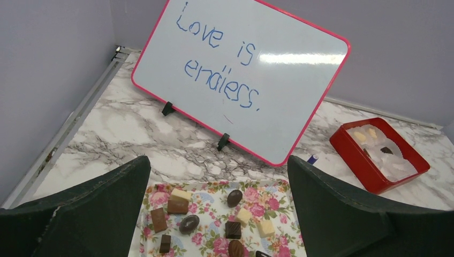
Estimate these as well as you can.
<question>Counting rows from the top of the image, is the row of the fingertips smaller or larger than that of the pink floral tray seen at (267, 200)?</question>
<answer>smaller</answer>
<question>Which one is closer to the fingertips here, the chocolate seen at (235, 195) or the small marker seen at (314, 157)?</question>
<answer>chocolate</answer>
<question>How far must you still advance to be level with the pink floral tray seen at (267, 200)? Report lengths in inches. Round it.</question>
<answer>4</answer>
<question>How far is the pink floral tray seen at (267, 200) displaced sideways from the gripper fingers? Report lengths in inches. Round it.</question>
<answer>3 right</answer>
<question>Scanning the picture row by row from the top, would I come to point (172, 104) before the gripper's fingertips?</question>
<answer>yes</answer>
